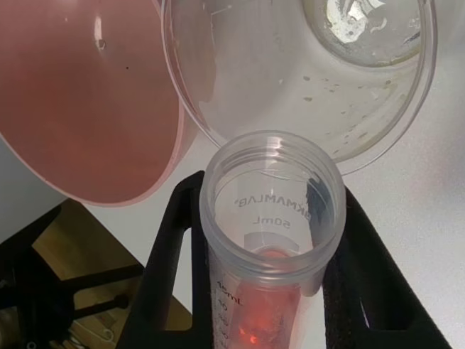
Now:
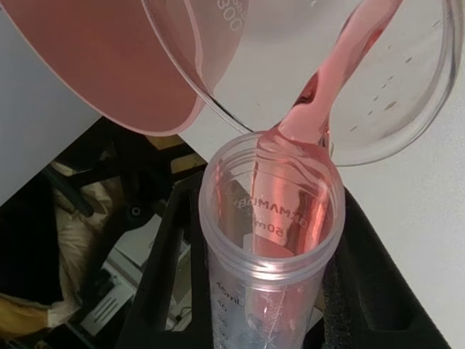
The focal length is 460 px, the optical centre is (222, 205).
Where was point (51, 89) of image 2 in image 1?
out of view
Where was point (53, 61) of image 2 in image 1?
[14, 138]
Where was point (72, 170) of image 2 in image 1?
out of view
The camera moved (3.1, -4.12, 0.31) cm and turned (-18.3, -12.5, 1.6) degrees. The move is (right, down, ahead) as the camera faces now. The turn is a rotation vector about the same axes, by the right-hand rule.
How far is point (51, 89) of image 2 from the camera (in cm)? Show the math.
Match in image 1: out of view, so can't triangulate
Depth: about 57.8 cm
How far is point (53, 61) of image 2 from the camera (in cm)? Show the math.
Match in image 1: (14, 138)
Lens distortion: small
Without the rotation = (14, 138) rotated by (18.3, 12.5, -1.6) degrees = (108, -9)
Shift in y = -9 - 61 = -70 px
Pixels from centre = -9 - 205 = -214 px
Depth = (focal length * move down - pixels from centre * move ahead) / shift = (460 * (-4.12) - (-214) * 0.31) / (-70) = (-1895.2 - (-66.34)) / (-70) = -1828.86 / (-70) = 26.1 cm
